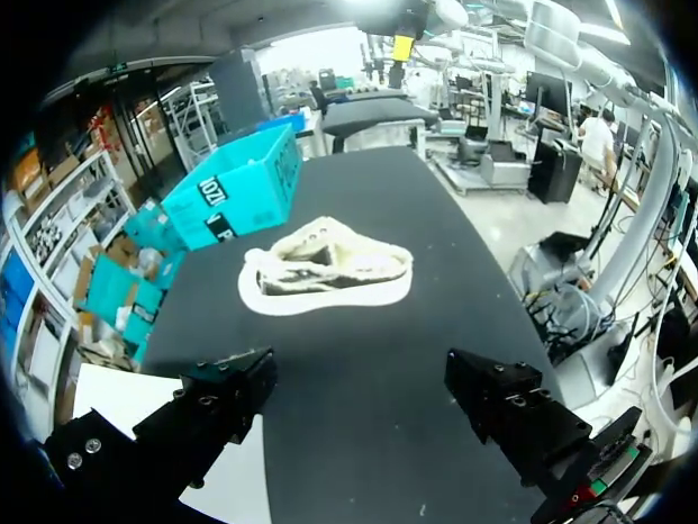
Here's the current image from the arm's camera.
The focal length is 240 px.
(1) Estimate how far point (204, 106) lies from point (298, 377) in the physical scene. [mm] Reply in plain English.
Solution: distance from point (298, 377) to point (204, 106) is roughly 3917 mm
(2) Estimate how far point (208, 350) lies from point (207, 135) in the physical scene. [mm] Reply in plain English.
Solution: distance from point (207, 135) to point (208, 350) is roughly 3530 mm
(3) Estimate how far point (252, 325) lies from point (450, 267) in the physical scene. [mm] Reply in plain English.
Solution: distance from point (450, 267) to point (252, 325) is roughly 323 mm
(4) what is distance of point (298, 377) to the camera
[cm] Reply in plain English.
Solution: The range from the camera to point (298, 377) is 27.0 cm.
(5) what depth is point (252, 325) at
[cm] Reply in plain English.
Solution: The estimated depth of point (252, 325) from the camera is 33.8 cm.
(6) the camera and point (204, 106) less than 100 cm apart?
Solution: No
